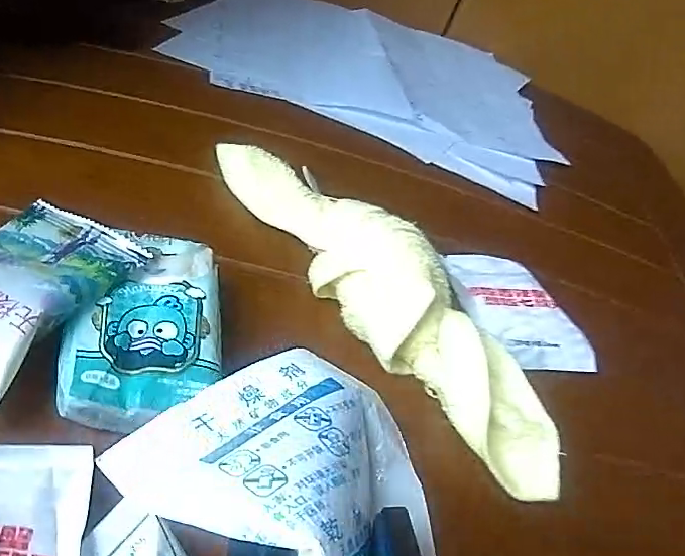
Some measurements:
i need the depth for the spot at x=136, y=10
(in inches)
18.0 in.

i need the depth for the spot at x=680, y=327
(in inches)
15.6 in.

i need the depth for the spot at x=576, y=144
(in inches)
22.3 in.

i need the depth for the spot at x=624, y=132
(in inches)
26.7 in.

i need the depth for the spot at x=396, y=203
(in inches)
14.4 in.

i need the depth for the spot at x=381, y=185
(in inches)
14.7 in.

